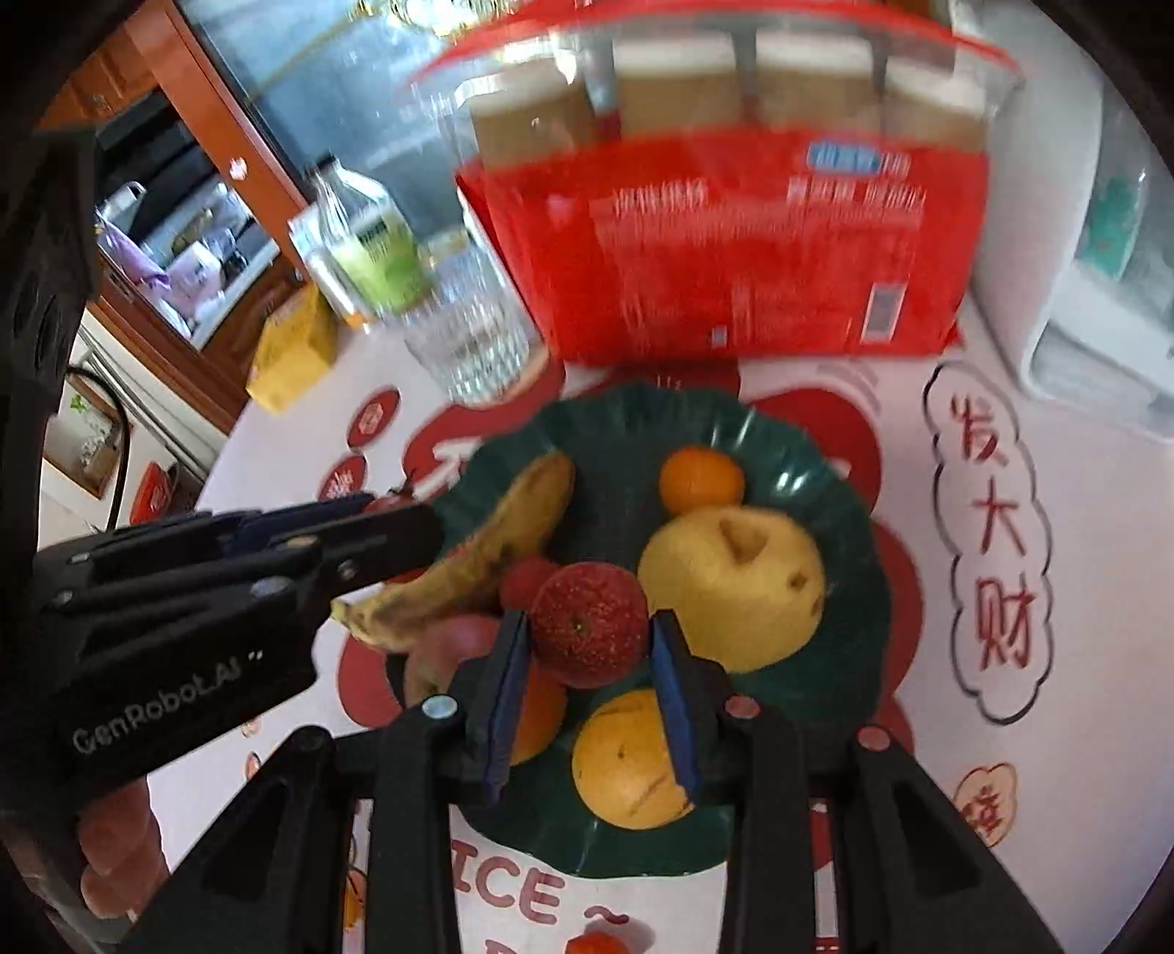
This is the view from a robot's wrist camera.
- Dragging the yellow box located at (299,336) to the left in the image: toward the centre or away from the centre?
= away from the centre
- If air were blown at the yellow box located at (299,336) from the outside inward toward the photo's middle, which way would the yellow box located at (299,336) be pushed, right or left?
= right
